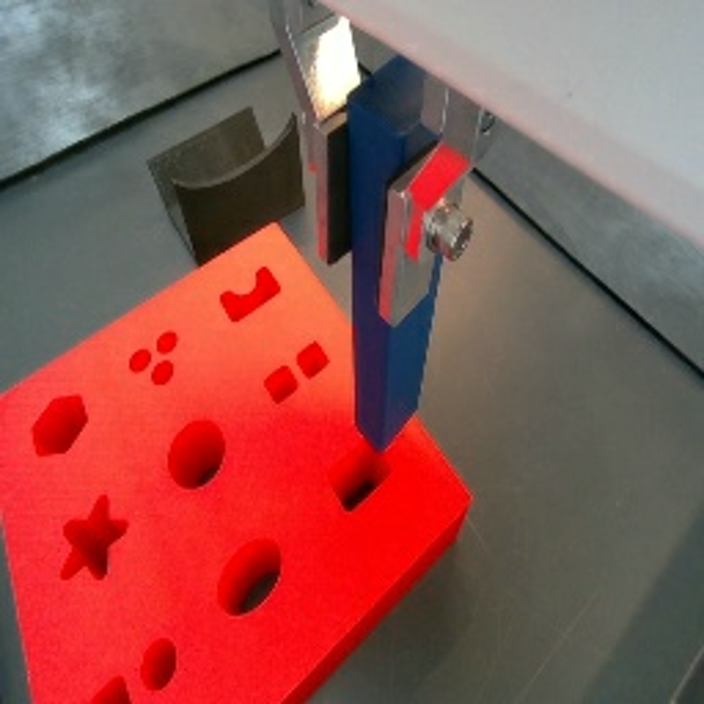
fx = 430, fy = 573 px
The spot at <158, 499> has a depth from the camera of 25.4 centimetres.
The distance between the lens and the spot at <56, 166> is 49.5 centimetres.
Looking through the camera, the spot at <672, 482> is about 30.1 centimetres away.
A string stretched from the spot at <364, 193> to the spot at <56, 166> would measure 51.3 centimetres.
By my estimate, the spot at <631, 537> is 28.4 centimetres from the camera.
Seen from the camera, of the spot at <372, 430> and the spot at <364, 193> the further one is the spot at <372, 430>.
